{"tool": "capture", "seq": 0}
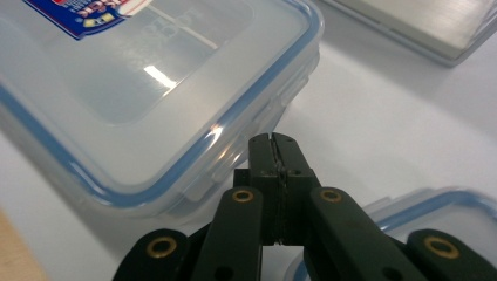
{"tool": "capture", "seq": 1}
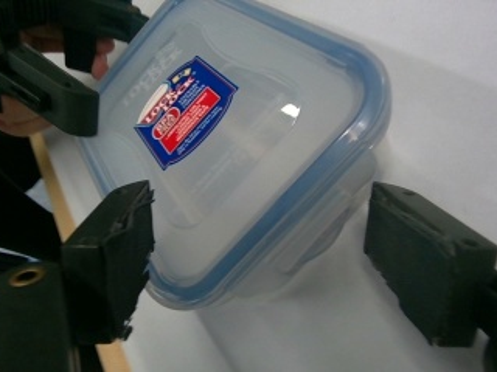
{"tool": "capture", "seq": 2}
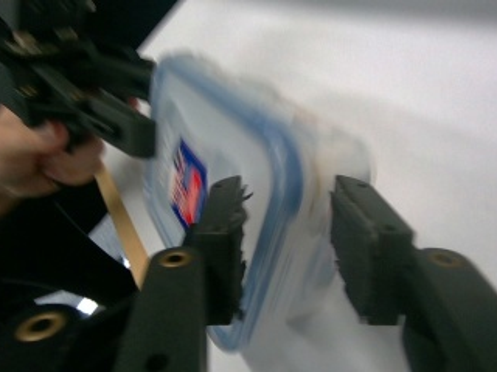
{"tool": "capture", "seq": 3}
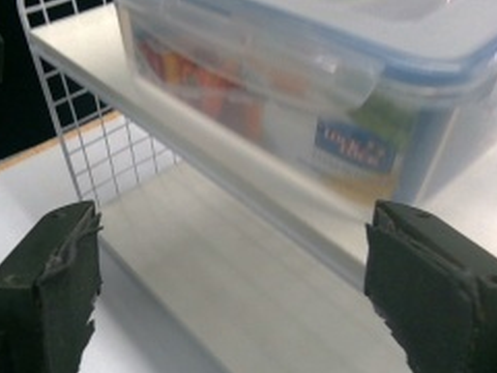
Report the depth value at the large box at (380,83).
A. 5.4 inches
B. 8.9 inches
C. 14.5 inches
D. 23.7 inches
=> A
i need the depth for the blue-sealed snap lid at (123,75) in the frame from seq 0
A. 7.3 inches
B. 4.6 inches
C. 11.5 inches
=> A
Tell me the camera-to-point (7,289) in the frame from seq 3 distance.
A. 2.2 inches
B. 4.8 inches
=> A
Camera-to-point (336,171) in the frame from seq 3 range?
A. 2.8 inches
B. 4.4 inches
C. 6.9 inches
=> C
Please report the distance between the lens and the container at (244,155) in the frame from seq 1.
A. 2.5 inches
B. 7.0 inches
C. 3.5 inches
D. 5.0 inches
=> C
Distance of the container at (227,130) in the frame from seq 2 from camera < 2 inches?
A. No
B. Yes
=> A
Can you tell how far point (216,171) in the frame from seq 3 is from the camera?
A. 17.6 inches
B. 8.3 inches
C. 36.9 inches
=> B
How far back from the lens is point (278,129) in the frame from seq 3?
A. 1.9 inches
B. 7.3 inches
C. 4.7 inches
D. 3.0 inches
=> B
